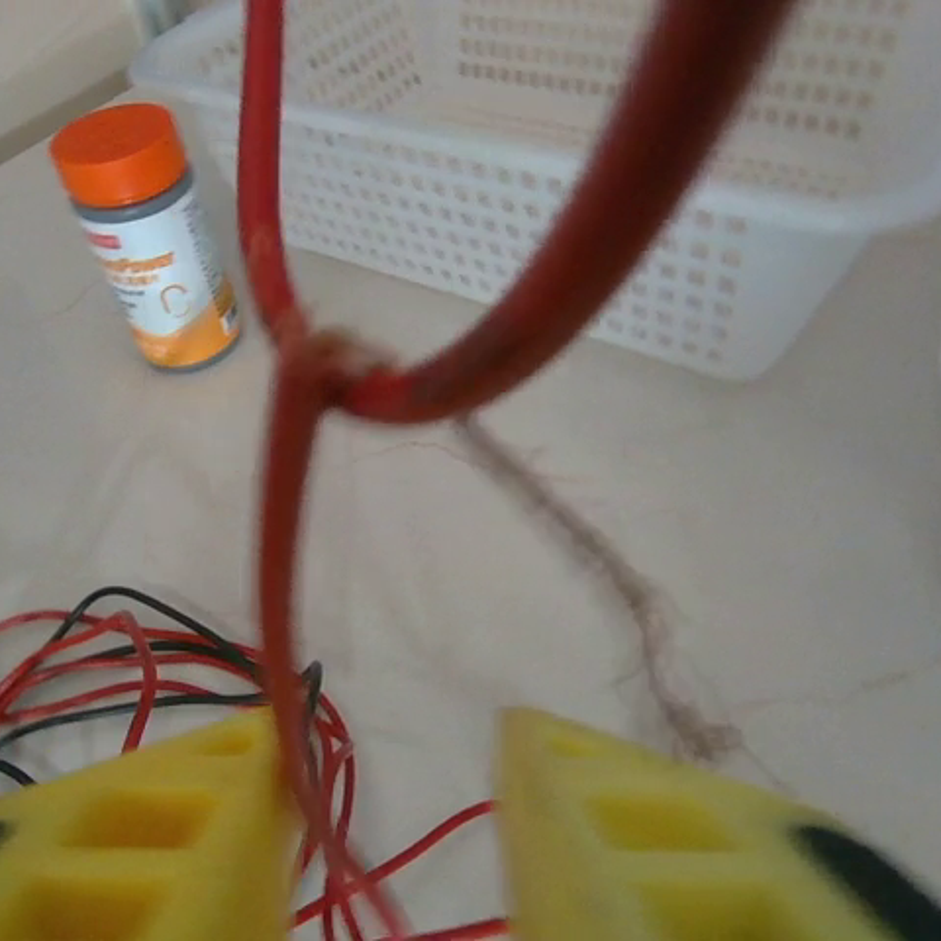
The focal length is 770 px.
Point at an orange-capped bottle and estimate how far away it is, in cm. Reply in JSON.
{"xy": [151, 236], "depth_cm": 31.3}
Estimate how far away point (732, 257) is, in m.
0.25
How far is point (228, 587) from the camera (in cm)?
28.8
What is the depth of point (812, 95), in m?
0.41
